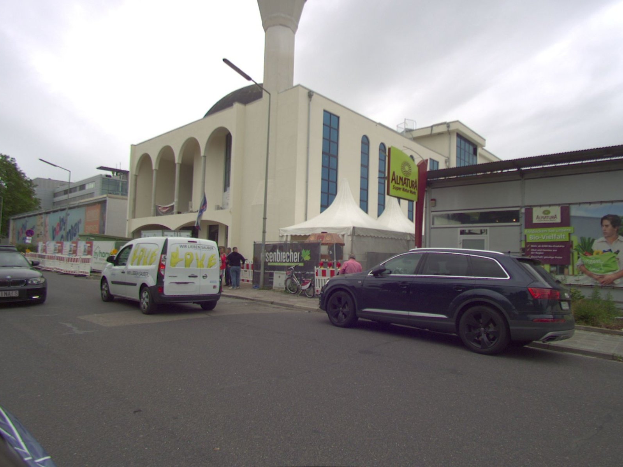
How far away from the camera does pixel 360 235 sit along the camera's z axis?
1834 cm

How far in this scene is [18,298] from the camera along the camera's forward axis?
9558mm

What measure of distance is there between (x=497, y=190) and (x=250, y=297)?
33.8 feet

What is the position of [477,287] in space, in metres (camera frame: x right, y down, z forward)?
(2.73, 0.86, 6.34)

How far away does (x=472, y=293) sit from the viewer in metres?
6.31

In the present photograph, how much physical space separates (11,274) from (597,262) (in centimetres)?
1709

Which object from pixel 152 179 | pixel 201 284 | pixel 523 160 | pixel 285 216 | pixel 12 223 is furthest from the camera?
pixel 12 223

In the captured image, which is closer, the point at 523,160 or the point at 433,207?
the point at 523,160

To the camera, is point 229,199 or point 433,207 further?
point 229,199

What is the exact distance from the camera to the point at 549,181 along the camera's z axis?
45.6 feet

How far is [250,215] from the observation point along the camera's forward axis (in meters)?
26.6

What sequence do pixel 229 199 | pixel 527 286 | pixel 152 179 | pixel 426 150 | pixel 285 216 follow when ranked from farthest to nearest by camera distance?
pixel 152 179
pixel 426 150
pixel 229 199
pixel 285 216
pixel 527 286

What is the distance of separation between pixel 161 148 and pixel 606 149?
1305 inches

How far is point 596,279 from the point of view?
501 inches

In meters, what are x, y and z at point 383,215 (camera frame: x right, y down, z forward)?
(4.66, -1.17, 25.04)

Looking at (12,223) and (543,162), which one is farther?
(12,223)

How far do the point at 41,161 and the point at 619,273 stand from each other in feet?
133

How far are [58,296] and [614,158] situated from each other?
58.8 ft

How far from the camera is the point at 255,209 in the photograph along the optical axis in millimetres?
25134

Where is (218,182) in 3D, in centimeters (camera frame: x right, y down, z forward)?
(-770, -409, 3222)

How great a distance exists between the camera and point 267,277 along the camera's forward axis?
16.3 m

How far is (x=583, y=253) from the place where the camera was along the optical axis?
42.8ft

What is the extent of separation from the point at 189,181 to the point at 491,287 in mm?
41506
